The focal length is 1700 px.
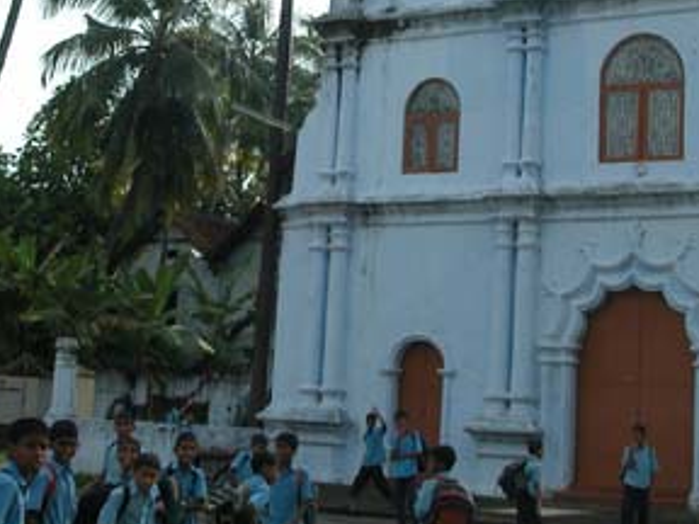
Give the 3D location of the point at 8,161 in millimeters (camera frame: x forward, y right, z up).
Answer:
(41277, -8374, 2462)

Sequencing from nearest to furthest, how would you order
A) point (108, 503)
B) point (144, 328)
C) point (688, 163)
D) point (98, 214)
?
point (108, 503)
point (688, 163)
point (144, 328)
point (98, 214)

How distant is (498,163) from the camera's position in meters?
24.2

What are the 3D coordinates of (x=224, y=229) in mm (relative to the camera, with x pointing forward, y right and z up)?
(42177, -3110, 814)

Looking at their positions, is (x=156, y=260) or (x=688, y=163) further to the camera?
(x=156, y=260)

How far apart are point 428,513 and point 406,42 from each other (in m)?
14.3

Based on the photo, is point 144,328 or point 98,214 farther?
point 98,214

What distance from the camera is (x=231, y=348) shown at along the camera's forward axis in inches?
1382

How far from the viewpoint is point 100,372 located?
31824 millimetres

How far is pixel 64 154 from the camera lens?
35.5 meters

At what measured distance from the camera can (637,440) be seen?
18572 millimetres

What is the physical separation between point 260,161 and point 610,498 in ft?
69.8

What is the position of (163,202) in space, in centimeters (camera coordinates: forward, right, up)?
(3399, -373, 119)

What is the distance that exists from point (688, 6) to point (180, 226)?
785 inches

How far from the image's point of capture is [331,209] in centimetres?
2517

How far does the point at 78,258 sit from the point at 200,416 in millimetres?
3923

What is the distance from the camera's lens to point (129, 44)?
33584mm

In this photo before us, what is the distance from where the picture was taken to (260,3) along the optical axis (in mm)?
39820

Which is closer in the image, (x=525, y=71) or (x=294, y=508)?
(x=294, y=508)

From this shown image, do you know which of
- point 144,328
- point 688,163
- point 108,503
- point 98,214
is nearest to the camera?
point 108,503

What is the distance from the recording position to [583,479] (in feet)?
75.9

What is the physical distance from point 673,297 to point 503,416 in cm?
280

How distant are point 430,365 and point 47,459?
51.3 ft
